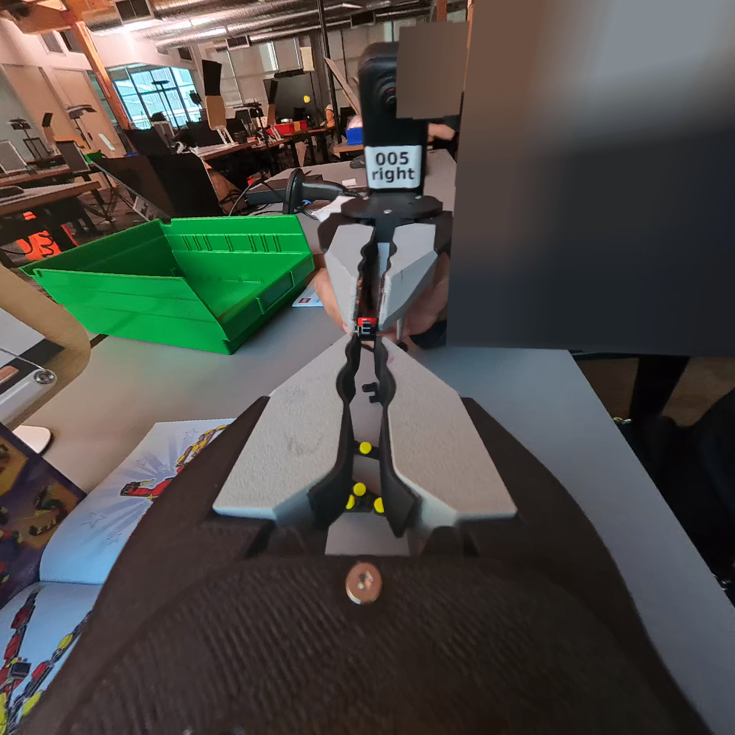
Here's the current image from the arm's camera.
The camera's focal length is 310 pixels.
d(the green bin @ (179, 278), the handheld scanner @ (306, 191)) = 55.0 cm.
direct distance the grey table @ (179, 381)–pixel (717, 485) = 50.7 cm.
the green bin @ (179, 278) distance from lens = 29.0 cm.
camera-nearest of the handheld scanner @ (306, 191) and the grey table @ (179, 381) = The grey table.
